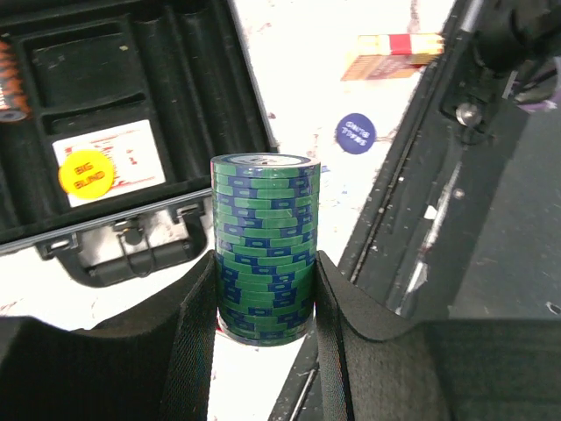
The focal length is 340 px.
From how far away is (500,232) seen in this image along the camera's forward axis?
426mm

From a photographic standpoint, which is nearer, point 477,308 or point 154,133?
point 154,133

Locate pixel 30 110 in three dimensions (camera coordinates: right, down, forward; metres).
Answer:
(-0.241, -0.100, 0.324)

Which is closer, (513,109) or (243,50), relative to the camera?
(243,50)

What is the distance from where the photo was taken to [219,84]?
367 millimetres

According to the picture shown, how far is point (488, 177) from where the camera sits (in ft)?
1.394

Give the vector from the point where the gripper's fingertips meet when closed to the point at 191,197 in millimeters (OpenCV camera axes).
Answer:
(-79, -35, 172)

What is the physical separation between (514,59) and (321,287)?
413mm

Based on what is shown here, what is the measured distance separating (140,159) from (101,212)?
64 millimetres

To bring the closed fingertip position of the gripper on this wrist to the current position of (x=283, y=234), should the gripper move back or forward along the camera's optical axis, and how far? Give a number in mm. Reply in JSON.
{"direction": "back", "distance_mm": 34}

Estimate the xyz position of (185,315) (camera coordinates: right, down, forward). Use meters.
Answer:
(-0.025, 0.025, 0.086)

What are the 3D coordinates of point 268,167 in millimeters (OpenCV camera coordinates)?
(-5, -15, 109)

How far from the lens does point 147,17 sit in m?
0.351

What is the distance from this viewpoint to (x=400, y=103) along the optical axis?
412 millimetres

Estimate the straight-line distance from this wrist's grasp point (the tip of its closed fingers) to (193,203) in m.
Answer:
0.198

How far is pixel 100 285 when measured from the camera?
0.341 metres

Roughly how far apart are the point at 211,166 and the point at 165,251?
0.249 m

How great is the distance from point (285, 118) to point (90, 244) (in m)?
0.247

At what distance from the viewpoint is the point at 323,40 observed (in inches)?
15.69

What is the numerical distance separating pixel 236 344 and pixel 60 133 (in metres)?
0.279

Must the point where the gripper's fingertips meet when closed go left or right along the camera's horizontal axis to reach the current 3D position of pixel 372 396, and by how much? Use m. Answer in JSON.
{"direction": "right", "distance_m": 0.022}

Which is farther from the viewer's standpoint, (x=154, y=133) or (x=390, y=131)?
(x=390, y=131)

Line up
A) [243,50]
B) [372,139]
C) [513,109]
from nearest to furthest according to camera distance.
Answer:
[243,50], [372,139], [513,109]

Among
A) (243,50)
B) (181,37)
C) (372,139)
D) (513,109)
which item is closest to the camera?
(243,50)

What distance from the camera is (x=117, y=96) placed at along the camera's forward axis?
0.341m

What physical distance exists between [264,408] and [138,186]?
0.902ft

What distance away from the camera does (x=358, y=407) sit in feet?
0.220
